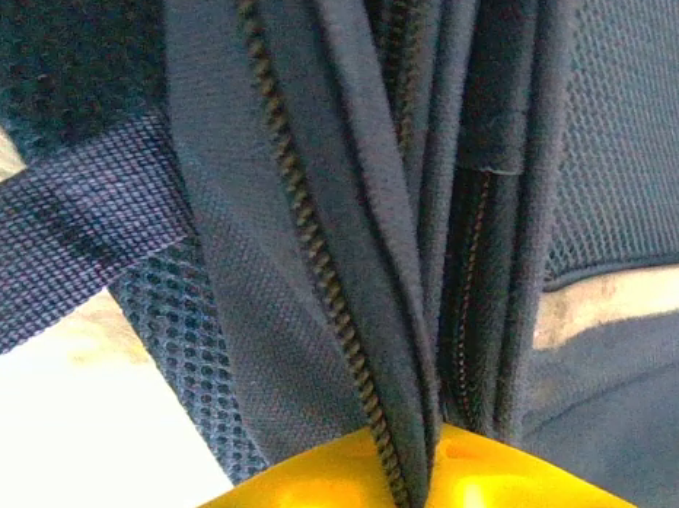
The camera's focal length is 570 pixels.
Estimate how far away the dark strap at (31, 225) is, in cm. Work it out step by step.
Physical size ≈ 2.5 cm
Edges: (8, 181), (74, 307)
Apparent size = √((74 − 8)² + (307 − 181)²) = 142 px
Distance from the camera = focal length × physical size ÷ apparent size = 570 × 2.5 ÷ 142 = 10.0 cm
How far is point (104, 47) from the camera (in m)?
0.095
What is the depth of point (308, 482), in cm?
7.1
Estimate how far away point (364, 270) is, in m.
0.077
